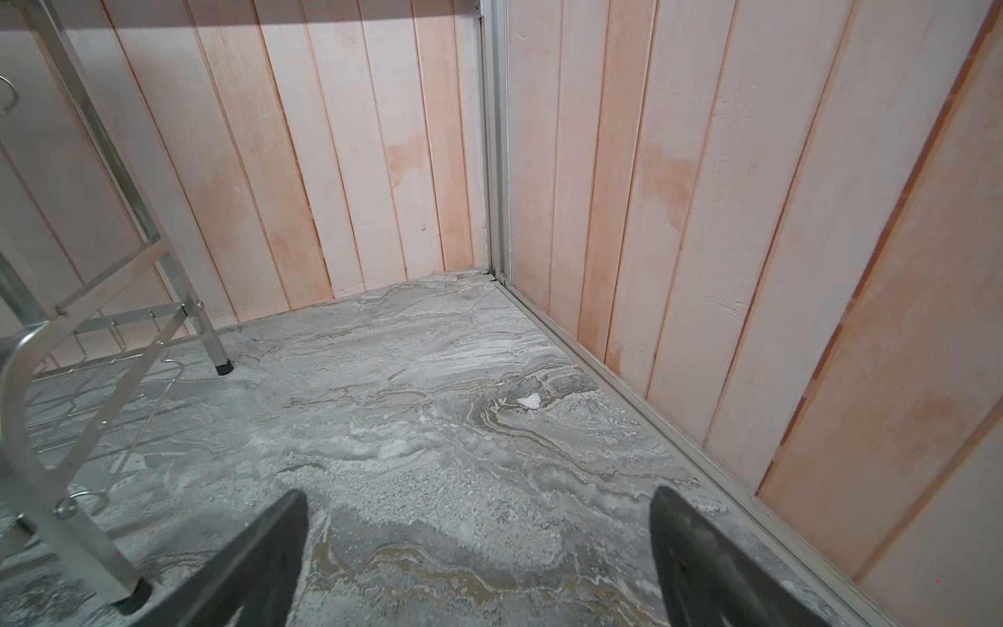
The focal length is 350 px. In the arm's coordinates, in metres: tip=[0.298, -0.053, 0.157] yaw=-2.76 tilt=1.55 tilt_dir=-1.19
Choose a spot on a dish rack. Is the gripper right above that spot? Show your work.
Dish rack: at (95, 554)
Spot straight below the gripper: below the image
Error right in the image: about -0.220 m
Error up in the image: about 0.055 m
Image right, in the arm's axes = (cos(yaw), sin(yaw)) = (cos(-2.76), sin(-2.76)) = (-0.928, -0.372)
Image up, in the arm's axes = (-sin(yaw), cos(yaw)) = (0.372, -0.928)
Move = error right * image right + error up * image up = -0.220 * (-0.928, -0.372) + 0.055 * (0.372, -0.928) = (0.225, 0.031) m
Goal = tip + move = (0.298, -0.053) + (0.225, 0.031) = (0.523, -0.022) m
Length of the move = sqrt(0.225^2 + 0.031^2) = 0.227 m
Lined up (within 0.02 m)? 0.227 >= 0.02, so no
